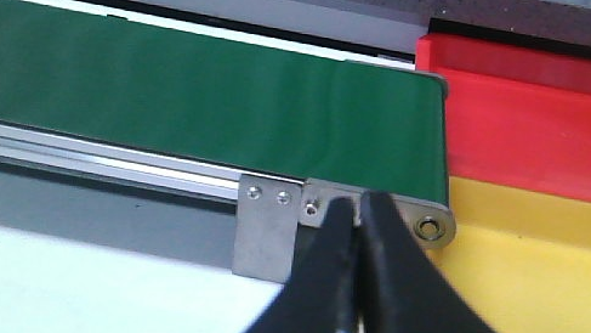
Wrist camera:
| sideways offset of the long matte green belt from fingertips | left 158 mm |
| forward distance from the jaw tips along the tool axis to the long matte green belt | 248 mm |
